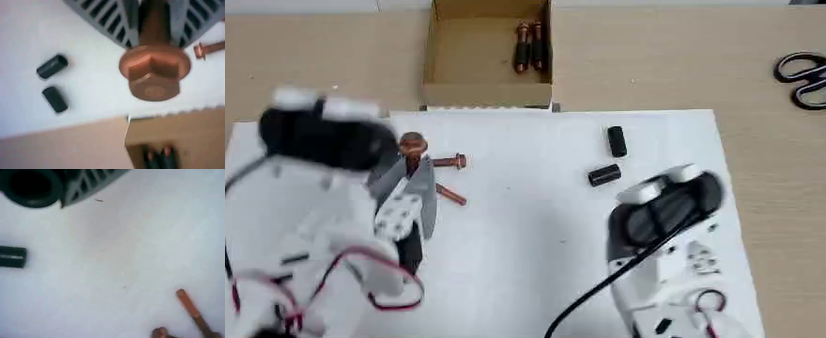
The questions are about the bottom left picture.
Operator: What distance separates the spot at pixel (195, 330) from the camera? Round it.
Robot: 25 cm
